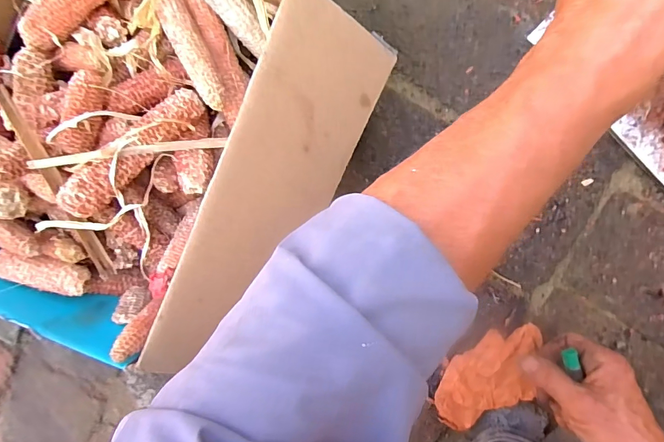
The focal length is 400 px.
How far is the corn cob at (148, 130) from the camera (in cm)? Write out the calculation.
Edges: (65, 211), (194, 92)
Physical size ≈ 14.3 cm
Size in the image = √((194 − 65)² + (211 − 92)²) = 176 px
Depth = focal length × physical size / size in the image = 400 × 14.3 / 176 = 32.5 cm
